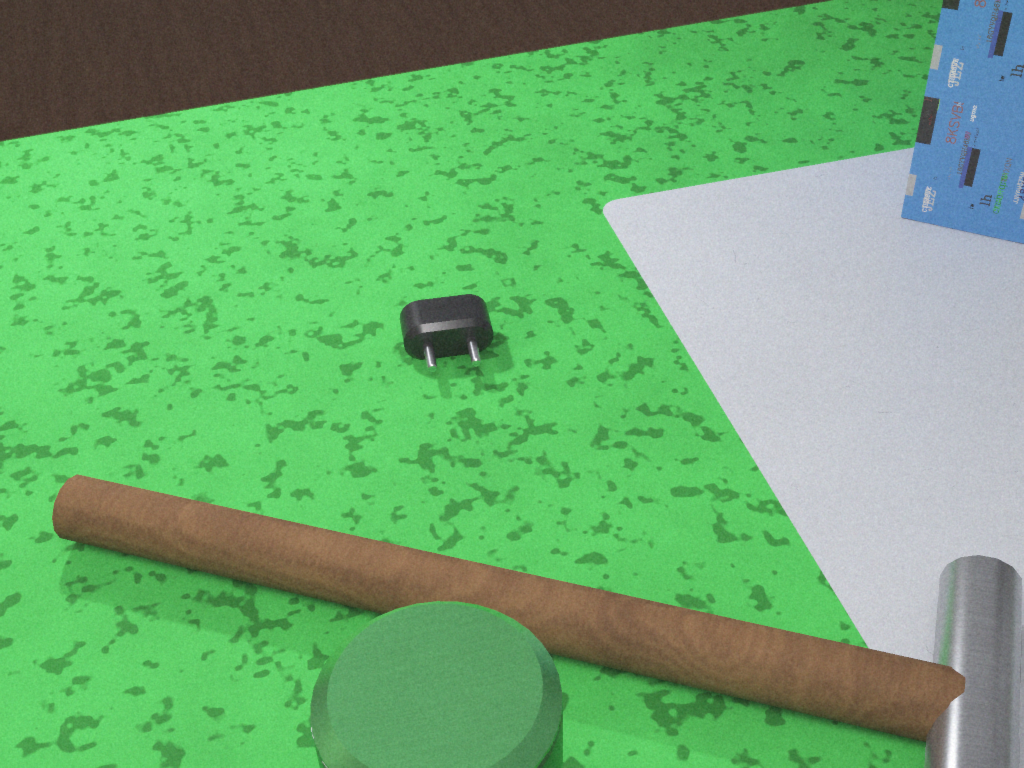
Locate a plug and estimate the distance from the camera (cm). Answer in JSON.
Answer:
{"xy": [446, 328], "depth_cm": 55.0}

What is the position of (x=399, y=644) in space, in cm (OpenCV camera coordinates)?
(-2.4, 5.6, 27.4)

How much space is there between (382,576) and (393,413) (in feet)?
0.37

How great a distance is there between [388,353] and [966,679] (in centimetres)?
28.1

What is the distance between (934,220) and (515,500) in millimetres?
276

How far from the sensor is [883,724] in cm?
39.6

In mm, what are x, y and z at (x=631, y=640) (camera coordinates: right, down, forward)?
(39, 83, 413)

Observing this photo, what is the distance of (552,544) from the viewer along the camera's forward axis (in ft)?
1.56

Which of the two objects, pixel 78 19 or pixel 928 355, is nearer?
pixel 928 355

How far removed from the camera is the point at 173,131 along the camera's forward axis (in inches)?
28.64

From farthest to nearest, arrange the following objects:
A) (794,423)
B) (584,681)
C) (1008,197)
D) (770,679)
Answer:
(1008,197), (794,423), (584,681), (770,679)

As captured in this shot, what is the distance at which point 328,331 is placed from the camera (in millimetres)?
580

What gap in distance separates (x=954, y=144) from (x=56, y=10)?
7.936 feet

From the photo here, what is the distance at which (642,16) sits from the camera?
8.260 feet

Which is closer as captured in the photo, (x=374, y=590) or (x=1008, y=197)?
(x=374, y=590)

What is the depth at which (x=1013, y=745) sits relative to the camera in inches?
14.92

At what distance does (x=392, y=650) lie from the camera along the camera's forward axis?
0.896 feet

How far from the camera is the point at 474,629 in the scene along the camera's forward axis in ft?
0.91
